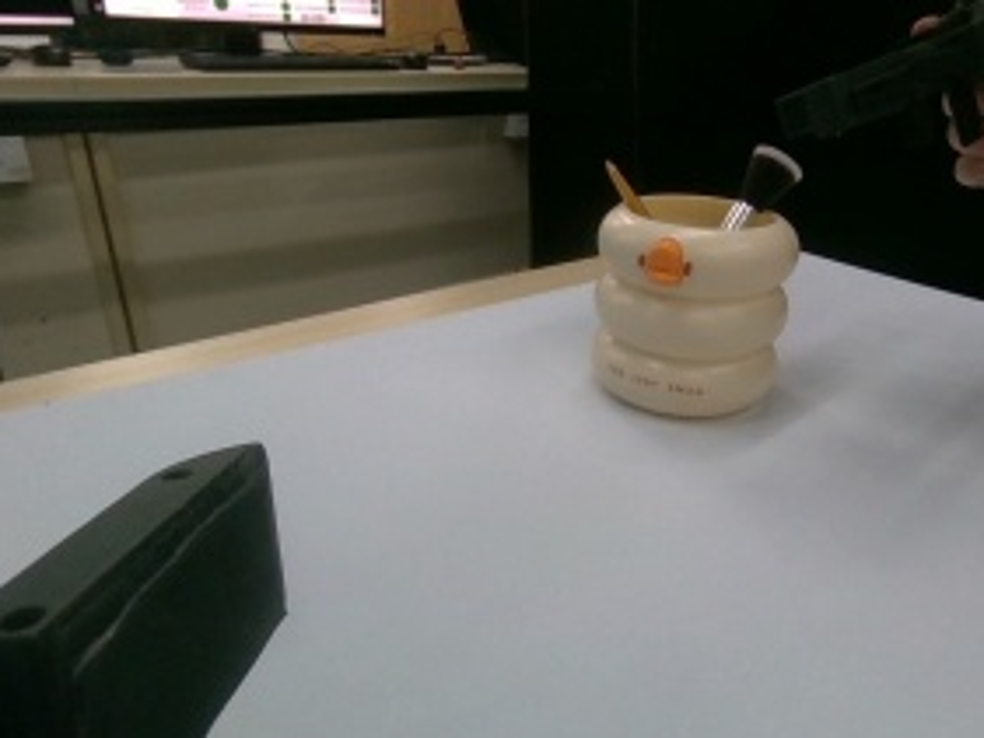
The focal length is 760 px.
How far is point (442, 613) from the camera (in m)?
0.260
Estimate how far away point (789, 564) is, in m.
0.294
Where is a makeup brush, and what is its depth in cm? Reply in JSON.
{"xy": [772, 173], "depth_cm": 39.0}
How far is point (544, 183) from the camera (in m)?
1.487
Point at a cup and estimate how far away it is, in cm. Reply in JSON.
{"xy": [691, 288], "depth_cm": 35.9}
